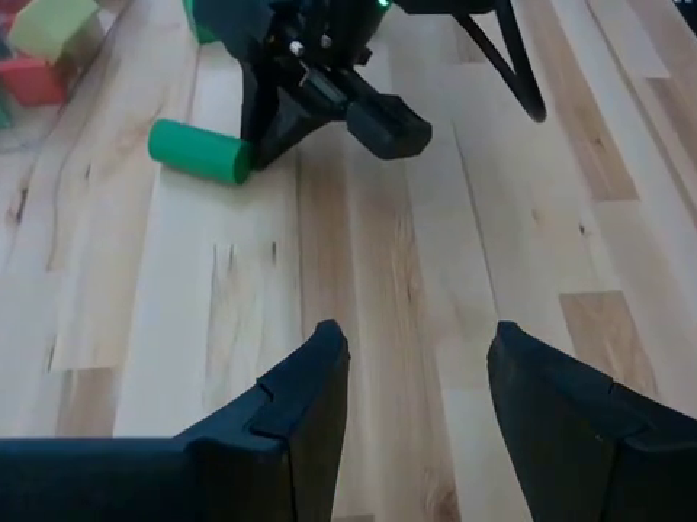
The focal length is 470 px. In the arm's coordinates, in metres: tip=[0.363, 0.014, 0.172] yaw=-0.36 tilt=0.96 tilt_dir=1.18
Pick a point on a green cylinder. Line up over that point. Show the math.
Green cylinder: at (202, 152)
Spot straight below the gripper: (382, 482)
Gap right in the image: about -0.118 m
Gap up in the image: about 0.189 m
Image right, in the arm's axes = (cos(yaw), sin(yaw)) = (cos(-0.36), sin(-0.36)) = (0.936, -0.352)
Image up, in the arm's axes = (-sin(yaw), cos(yaw)) = (0.352, 0.936)
Move = gap right * image right + gap up * image up = -0.118 * (0.936, -0.352) + 0.189 * (0.352, 0.936) = (-0.044, 0.218) m
Goal = tip + move = (0.363, 0.014) + (-0.044, 0.218) = (0.319, 0.232) m
Length of the move = sqrt((-0.044)^2 + 0.218^2) = 0.222 m
Lined up before moving (within 0.02 m)? 0.222 >= 0.02, so no
